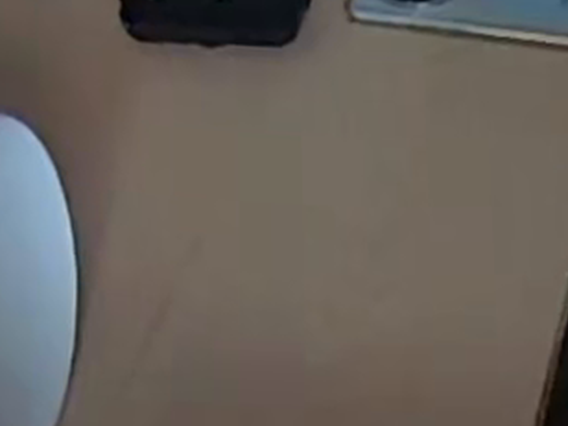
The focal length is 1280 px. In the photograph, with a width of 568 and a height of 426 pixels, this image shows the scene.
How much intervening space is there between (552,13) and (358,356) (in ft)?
0.84

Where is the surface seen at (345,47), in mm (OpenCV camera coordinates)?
(36, -96, 744)

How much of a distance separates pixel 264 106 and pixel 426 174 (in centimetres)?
10.5

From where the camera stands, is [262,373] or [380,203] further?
[380,203]

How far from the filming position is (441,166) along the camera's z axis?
0.68m

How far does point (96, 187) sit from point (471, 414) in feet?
0.82

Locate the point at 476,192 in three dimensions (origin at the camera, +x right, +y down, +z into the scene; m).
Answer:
(0.101, -0.011, 0.669)

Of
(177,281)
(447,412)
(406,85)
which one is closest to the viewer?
(447,412)

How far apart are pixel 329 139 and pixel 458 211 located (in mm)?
91

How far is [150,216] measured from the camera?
68.8 cm

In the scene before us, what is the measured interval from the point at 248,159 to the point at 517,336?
0.620 feet

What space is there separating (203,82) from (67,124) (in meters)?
0.08

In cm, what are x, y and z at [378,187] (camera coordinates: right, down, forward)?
(5.1, -1.4, 68.3)

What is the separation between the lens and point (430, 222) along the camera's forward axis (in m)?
0.66

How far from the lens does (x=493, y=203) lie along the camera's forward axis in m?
0.66

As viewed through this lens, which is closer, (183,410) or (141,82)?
(183,410)

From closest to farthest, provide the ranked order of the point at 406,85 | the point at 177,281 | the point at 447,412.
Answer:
1. the point at 447,412
2. the point at 177,281
3. the point at 406,85

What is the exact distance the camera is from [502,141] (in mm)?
691

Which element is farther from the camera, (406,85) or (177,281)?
(406,85)

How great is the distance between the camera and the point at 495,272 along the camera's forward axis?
63.3cm

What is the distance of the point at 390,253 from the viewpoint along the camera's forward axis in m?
0.65

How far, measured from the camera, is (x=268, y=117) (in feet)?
2.36

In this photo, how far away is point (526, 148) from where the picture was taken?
683mm
